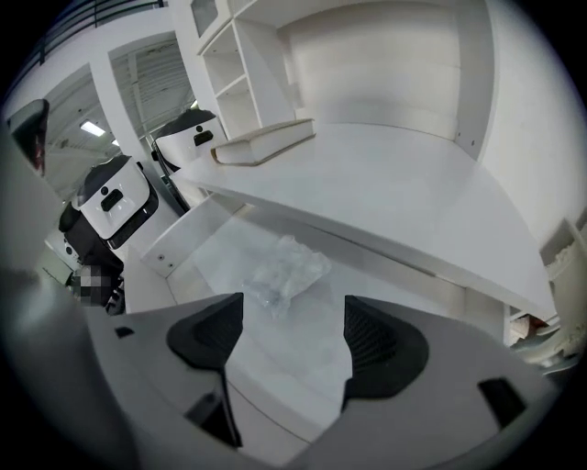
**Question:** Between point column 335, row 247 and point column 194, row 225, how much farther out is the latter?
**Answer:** 5.9 cm

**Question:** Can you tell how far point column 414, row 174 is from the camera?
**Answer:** 13.3 cm

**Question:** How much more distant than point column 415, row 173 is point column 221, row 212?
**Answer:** 19.0 cm

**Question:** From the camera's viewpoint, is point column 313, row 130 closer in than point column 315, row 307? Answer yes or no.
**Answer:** no

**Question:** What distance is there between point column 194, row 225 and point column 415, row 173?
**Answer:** 40.9 cm

